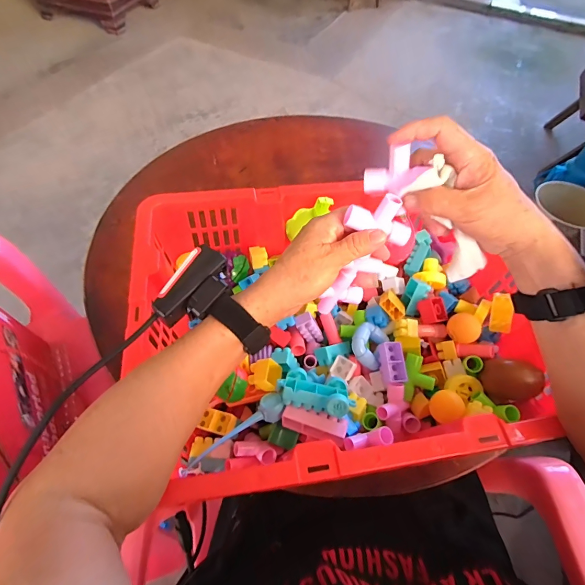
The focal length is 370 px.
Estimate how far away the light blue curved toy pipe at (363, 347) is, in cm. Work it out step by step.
Edges: (376, 326), (362, 366)
Real size ≈ 5.4 cm
Size in the image = √((376 - 362)² + (366 - 326)²) = 42 px
Distance = focal length · real size / size in the image = 370 · 5.4 / 42 = 47.6 cm
